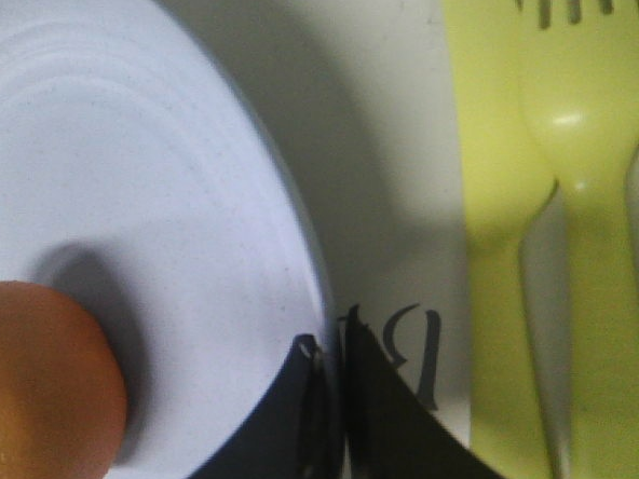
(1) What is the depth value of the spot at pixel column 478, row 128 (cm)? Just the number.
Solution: 12.5
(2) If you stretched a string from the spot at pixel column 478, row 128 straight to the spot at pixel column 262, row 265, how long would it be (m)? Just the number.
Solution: 0.064
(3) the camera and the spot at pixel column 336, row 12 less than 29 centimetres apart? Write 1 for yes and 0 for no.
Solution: 1
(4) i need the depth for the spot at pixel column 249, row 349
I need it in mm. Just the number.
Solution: 145
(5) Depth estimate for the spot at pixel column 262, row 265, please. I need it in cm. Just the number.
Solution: 14.0
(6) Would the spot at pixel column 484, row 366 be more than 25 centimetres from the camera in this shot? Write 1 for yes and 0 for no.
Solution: 0
